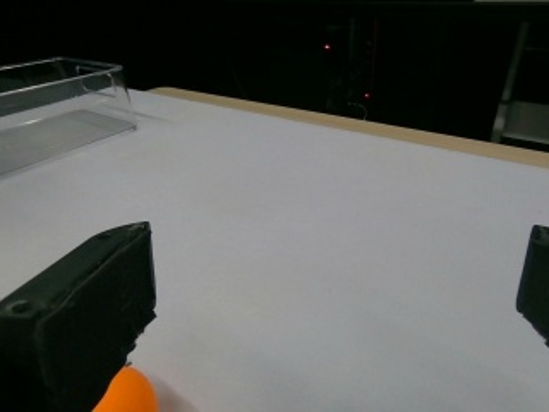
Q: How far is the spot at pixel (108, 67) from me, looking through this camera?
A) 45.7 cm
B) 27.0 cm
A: A
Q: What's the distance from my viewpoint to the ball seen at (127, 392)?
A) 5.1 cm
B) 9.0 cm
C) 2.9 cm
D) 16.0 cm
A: D
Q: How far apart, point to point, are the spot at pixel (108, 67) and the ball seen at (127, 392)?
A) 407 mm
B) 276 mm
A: A
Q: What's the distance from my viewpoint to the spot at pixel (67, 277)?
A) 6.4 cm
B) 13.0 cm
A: A
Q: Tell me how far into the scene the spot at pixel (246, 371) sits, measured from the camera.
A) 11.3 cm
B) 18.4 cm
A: B
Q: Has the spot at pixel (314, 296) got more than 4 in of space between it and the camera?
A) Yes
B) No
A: A
